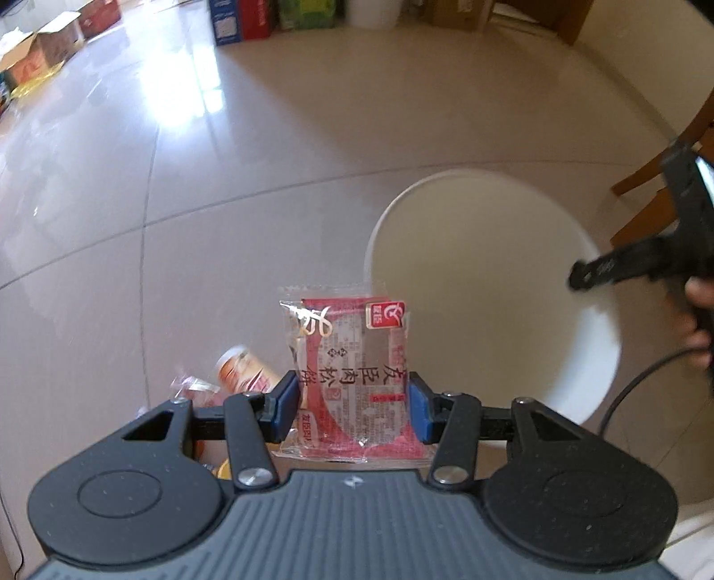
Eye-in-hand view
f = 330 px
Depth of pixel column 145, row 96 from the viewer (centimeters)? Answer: That's 70.5 centimeters.
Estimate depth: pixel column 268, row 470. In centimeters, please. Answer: I'd estimate 6.4 centimeters.
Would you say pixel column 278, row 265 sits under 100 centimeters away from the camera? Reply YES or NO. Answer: YES
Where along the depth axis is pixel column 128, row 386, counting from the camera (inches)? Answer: The depth is 17.4 inches.
